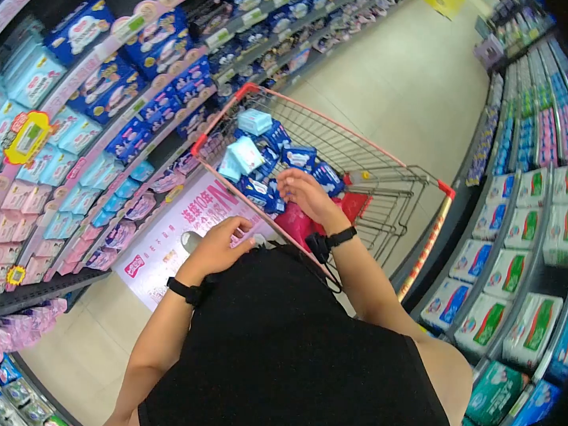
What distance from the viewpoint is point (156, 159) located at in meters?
0.926

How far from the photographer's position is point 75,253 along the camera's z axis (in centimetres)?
79.4

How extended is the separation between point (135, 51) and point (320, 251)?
25.15 inches

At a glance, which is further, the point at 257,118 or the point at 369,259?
the point at 257,118

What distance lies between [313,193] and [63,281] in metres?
1.234

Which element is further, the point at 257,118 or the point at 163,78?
the point at 257,118

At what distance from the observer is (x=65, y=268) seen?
0.774m

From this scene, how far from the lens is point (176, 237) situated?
138.2 cm

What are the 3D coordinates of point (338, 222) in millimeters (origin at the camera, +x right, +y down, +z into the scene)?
(116, 21, 505)

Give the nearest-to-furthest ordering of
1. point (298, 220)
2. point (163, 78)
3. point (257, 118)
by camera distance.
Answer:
point (163, 78)
point (257, 118)
point (298, 220)

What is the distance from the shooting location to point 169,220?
1328 mm

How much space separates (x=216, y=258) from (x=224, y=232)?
53 mm

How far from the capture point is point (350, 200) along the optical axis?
94.4 centimetres

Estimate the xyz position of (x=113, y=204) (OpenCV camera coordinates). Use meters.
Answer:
(-0.711, -0.037, 0.845)

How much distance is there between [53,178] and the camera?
428 millimetres

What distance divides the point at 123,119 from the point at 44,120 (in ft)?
0.864

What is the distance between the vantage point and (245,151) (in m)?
0.830

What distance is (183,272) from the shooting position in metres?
0.409

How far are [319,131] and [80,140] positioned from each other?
0.788 m

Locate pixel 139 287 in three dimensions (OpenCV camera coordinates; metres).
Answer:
(-0.911, 0.496, 1.317)

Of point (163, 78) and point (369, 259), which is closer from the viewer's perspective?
point (369, 259)

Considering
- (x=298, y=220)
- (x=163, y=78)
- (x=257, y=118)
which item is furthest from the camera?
(x=298, y=220)

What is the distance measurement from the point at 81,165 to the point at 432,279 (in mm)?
1763
